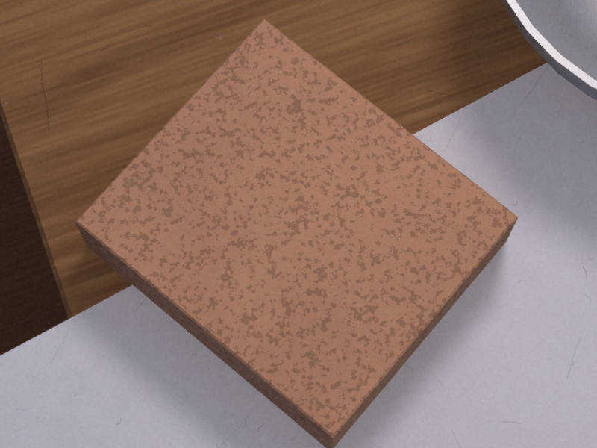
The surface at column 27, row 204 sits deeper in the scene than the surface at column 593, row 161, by 74.2 centimeters.
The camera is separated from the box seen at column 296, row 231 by 56.3 centimeters.
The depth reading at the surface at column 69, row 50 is 62.4 centimeters.
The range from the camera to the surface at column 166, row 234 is 56.3 centimeters.
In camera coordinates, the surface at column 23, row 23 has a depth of 62.8 centimeters.
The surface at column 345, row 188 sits 56.8 centimeters from the camera.
